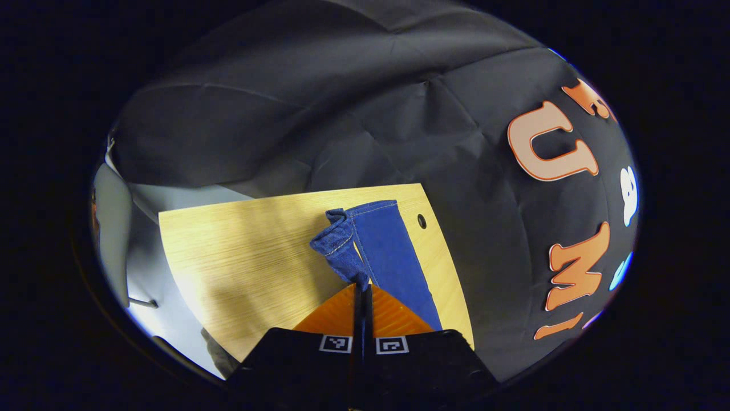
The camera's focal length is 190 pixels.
Say whether the spot at (x=242, y=188) is located less than 40 cm from the camera that shot this. Write 1 for yes and 0 for no.
0
Check which of the spot at (x=263, y=235) and the spot at (x=457, y=302) is farther from the camera.
The spot at (x=457, y=302), I'd say.
Compute the depth of the spot at (x=305, y=333) in camera coordinates.
About 6.5 cm.
how far away is the spot at (x=213, y=261) from the camera in this shot
Approximately 16.1 cm.
how far the spot at (x=305, y=333) from the spot at (x=213, y=261)
roughly 18.8 cm
